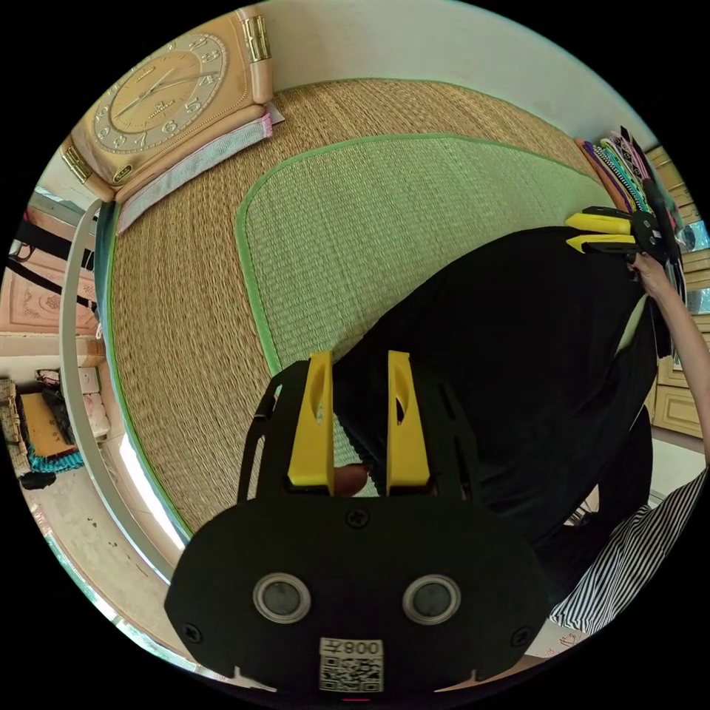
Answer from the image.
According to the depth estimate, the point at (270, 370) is 8.5 inches from the camera.
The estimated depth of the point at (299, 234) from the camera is 8.3 inches.
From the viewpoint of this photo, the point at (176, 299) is 8.1 inches away.
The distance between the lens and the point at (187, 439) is 8.4 inches.
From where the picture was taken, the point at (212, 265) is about 8.2 inches away.
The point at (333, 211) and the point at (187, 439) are 13.9 inches apart.
